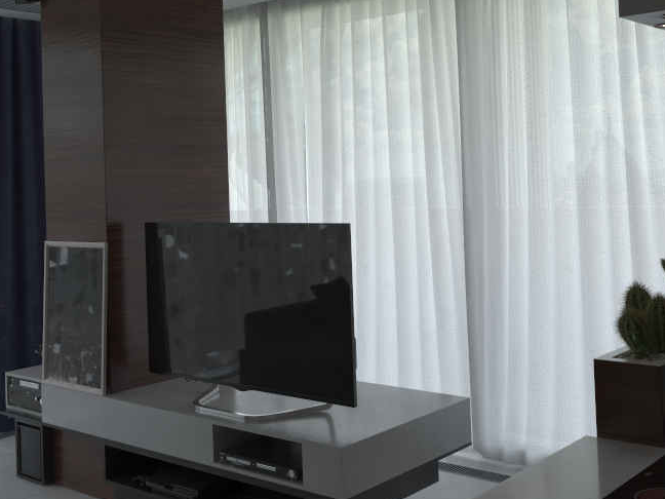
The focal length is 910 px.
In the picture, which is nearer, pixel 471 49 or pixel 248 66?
pixel 471 49

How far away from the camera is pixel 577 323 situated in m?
4.39

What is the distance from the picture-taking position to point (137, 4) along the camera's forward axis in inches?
169

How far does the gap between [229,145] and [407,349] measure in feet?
5.88

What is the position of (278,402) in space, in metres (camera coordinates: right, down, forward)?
(-0.23, 0.66, 4.01)

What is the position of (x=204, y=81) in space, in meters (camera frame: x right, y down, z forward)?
(-0.67, -0.87, 4.66)

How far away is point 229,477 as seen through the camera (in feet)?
12.2

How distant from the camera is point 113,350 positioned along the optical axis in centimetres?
428

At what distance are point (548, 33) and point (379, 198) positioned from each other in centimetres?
133

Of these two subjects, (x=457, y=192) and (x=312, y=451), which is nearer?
(x=312, y=451)

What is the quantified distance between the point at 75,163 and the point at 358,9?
5.93 ft

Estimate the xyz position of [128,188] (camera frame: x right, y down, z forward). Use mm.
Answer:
(-974, -292, 4312)

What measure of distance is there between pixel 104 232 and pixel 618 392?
261cm

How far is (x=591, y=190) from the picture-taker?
4237 millimetres

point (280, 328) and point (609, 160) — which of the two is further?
point (609, 160)

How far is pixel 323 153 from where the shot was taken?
5.22 metres

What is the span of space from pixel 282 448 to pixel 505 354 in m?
1.41

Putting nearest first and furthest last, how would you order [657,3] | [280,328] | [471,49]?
[657,3], [280,328], [471,49]

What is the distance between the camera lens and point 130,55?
429 cm

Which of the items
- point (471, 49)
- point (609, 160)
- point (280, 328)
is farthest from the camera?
point (471, 49)

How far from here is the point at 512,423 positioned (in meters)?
4.62

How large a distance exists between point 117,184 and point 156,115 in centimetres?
42

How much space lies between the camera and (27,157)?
5706 millimetres
